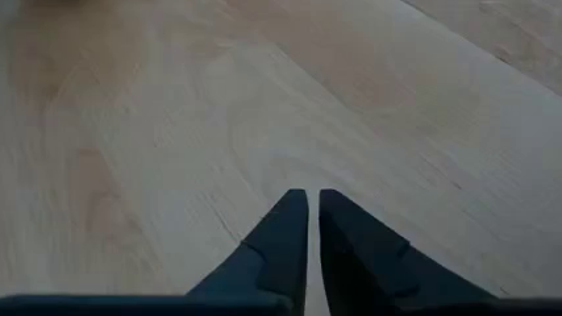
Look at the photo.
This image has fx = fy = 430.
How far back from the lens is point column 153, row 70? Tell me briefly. Around 193 mm.
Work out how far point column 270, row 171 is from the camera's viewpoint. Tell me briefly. About 150 mm.
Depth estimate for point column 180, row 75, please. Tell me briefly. 184 mm from the camera.
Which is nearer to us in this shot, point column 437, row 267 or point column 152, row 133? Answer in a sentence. I'd say point column 437, row 267.
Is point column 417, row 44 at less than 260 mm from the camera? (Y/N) Y
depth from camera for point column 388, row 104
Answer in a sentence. It's about 142 mm away.
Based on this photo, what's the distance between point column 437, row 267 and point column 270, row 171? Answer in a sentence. That's roughly 89 mm.
